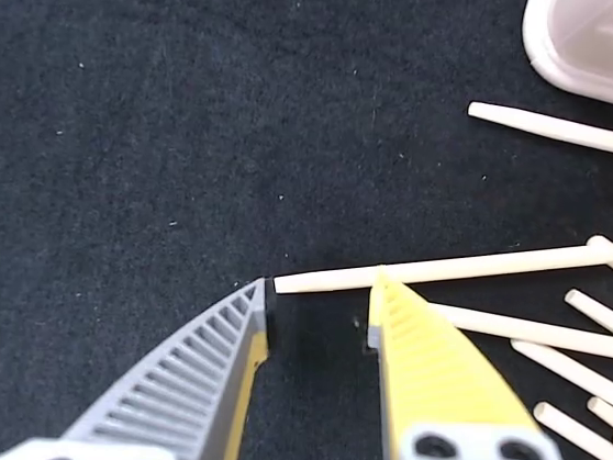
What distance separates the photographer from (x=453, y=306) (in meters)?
0.142

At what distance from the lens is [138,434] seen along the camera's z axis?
0.263 feet

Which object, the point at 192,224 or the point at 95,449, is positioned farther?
the point at 192,224

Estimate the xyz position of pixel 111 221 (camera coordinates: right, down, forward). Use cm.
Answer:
(-5.5, -0.3, 14.2)

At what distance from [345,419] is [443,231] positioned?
59 mm

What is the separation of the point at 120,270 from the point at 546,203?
0.122 metres

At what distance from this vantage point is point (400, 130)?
142 millimetres

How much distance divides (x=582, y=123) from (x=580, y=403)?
79 millimetres

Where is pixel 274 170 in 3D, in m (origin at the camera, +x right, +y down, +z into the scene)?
(-0.009, -0.017, 0.142)

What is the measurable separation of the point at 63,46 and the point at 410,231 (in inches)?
4.44

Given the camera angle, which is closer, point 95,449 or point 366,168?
point 95,449

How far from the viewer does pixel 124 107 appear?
0.142 metres

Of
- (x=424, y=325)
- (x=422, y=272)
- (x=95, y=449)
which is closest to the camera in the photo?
(x=95, y=449)

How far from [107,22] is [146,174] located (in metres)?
0.046

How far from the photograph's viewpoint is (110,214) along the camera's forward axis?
0.142 metres

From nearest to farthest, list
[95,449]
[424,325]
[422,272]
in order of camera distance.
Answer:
[95,449] < [424,325] < [422,272]

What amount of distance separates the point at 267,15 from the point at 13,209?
0.091 m

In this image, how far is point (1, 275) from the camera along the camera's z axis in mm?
142

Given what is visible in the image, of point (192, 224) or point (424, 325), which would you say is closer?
point (424, 325)

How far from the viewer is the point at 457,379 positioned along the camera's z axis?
0.297 ft

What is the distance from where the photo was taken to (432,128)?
14.2 centimetres

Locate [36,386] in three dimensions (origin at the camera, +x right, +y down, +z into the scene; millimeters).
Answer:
(-75, 44, 141)

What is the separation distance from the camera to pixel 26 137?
5.60 inches
